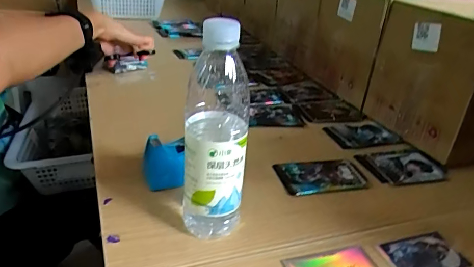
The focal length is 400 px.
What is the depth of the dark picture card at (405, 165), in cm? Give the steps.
Edges: (354, 156), (446, 178)
Physical size ≈ 14.3 cm
Apparent size = √((446 - 354)² + (178 - 156)²) = 95 px
Distance = focal length · physical size / apparent size = 400 · 14.3 / 95 = 60.2 cm
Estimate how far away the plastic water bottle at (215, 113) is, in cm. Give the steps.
Edges: (219, 16), (212, 238)
Physical size ≈ 22.2 cm
Apparent size = √((219 - 212)² + (238 - 16)²) = 222 px
Distance = focal length · physical size / apparent size = 400 · 22.2 / 222 = 40.0 cm
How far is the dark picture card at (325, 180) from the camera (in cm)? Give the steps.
Edges: (280, 180), (361, 173)
Physical size ≈ 11.5 cm
Apparent size = √((361 - 280)² + (180 - 173)²) = 81 px
Distance = focal length · physical size / apparent size = 400 · 11.5 / 81 = 56.8 cm
